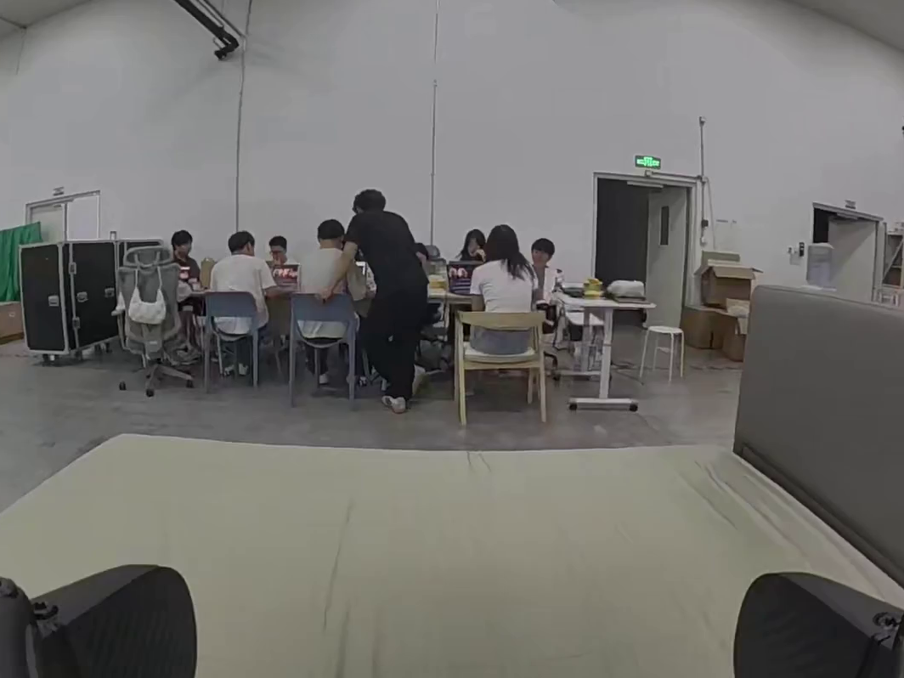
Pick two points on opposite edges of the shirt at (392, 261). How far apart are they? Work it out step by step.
Actual size ≈ 57.9 cm
Opposite edges: (368, 212), (408, 293)
Size in pixels = sqrt((408 - 368)^2 + (293 - 212)^2) = 90 px
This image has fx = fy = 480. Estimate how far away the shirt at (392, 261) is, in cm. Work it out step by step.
Distance from the camera = focal length * actual size / size in pixels = 480 * 57.9 / 90 = 308.8 cm
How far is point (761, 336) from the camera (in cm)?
121.4
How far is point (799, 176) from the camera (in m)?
5.951
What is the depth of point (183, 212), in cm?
557.0
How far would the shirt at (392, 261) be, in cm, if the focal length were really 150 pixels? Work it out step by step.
Distance from the camera = focal length * actual size / size in pixels = 150 * 57.9 / 90 = 96.5 cm
